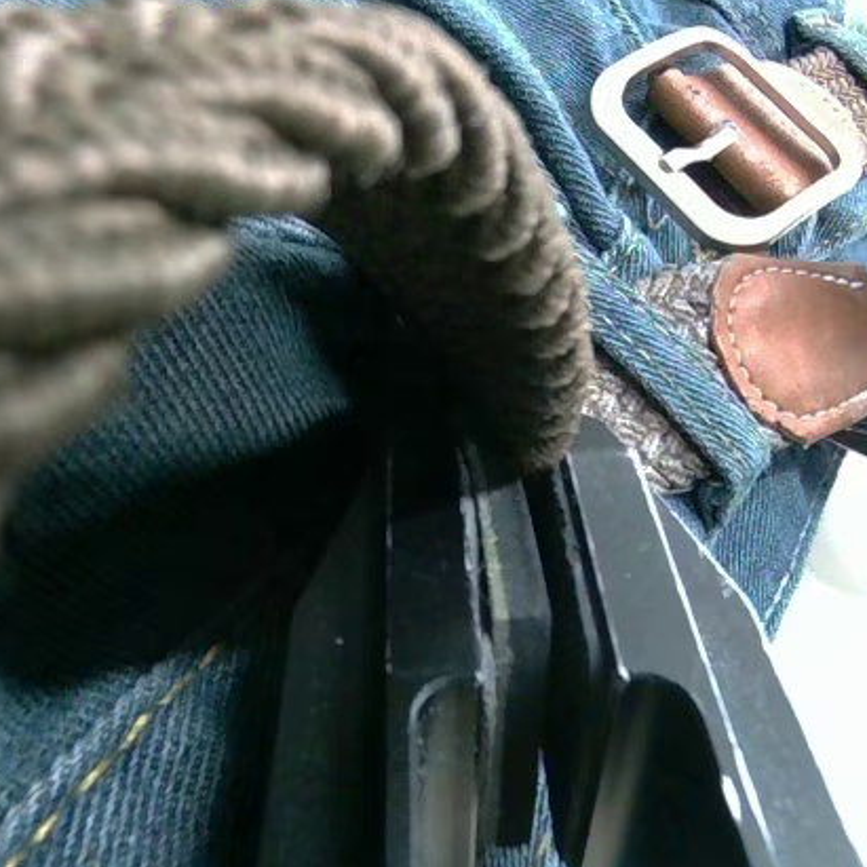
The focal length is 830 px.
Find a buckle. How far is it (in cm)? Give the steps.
Location: (720, 228)
Edge pixels: (642, 49), (810, 216)
Apparent size = sqrt((810 - 642)^2 + (216 - 49)^2) = 237 px
Real size: about 4.2 cm
Distance from the camera = focal length * real size / apparent size = 830 * 4.2 / 237 = 14.7 cm
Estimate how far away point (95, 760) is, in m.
0.071
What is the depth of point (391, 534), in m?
0.066
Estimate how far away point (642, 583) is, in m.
0.062
